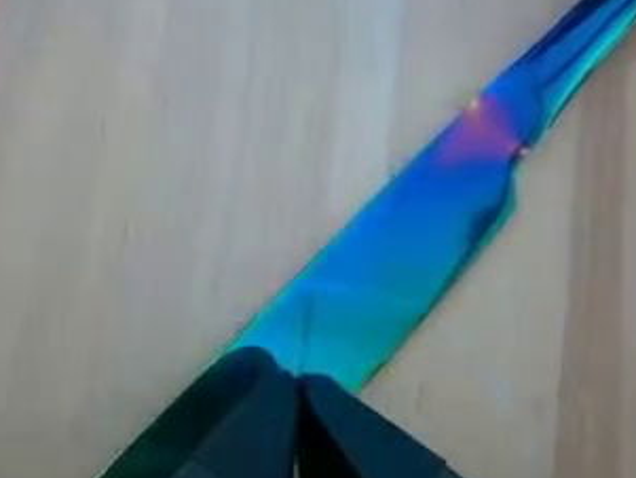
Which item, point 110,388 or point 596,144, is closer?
point 110,388

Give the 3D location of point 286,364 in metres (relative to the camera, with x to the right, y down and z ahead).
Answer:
(-0.006, 0.023, 0.123)

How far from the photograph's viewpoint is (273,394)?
9.4cm

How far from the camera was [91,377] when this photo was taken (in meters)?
0.119

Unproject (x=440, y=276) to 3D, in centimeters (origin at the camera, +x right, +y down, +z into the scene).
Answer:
(2.2, 0.7, 13.1)

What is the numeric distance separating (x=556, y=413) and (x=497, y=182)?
0.147 ft

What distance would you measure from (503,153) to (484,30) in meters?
0.027

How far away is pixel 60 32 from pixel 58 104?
1.5 cm

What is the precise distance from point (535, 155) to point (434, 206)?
23 millimetres

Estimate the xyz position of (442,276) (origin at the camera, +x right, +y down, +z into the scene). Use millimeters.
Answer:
(23, 7, 131)

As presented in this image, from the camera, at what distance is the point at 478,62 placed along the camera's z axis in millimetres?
146

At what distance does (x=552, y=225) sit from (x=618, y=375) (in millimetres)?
31

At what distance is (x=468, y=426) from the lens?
5.00 inches

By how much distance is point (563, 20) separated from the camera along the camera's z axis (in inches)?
5.85

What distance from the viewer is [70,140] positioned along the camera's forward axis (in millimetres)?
129

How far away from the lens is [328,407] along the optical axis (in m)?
0.090

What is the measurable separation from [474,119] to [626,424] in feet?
0.213

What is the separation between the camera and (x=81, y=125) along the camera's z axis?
0.428 ft

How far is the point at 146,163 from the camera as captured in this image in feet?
0.430
